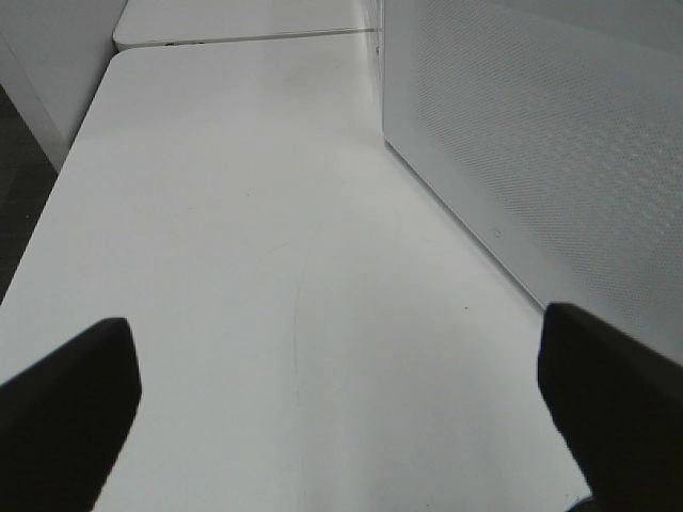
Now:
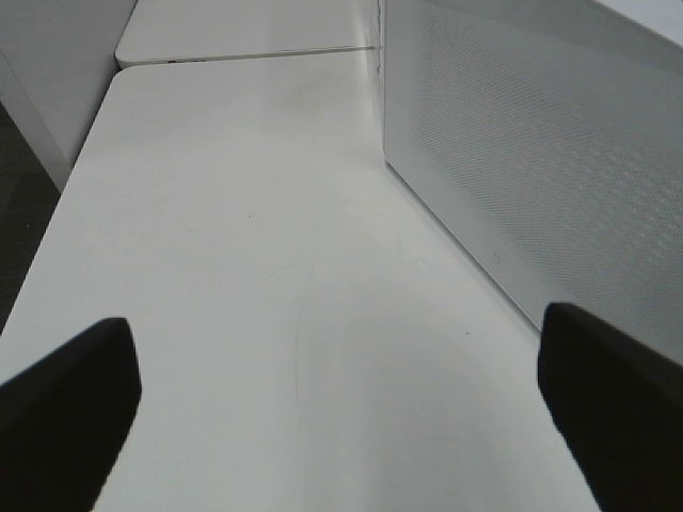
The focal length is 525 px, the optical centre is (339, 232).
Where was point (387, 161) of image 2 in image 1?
[387, 141]
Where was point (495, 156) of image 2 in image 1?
[502, 132]
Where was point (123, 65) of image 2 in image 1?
[120, 47]
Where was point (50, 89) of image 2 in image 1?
[48, 68]
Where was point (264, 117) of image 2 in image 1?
[264, 99]
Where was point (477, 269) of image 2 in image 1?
[481, 249]
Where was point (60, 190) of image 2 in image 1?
[57, 170]
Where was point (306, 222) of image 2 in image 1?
[308, 203]
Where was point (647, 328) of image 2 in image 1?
[655, 301]
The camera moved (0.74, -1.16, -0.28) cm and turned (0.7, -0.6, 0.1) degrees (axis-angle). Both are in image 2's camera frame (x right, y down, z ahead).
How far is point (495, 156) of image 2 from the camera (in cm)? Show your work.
Same point in image 1: (502, 132)
Lens distortion: small
Corrected for the turn = (502, 132) rotated by (-0.7, 0.6, -0.1) degrees = (508, 138)
Shift in y = 138 - 156 = -18 px
Pixels from centre = 138 - 232 = -94 px
Depth = (focal length * move down - pixels from centre * move ahead) / shift = (525 * (-1.16) - (-94) * (-0.28)) / (-18) = (-609 - 26.32) / (-18) = -635.32 / (-18) = 35.3 cm
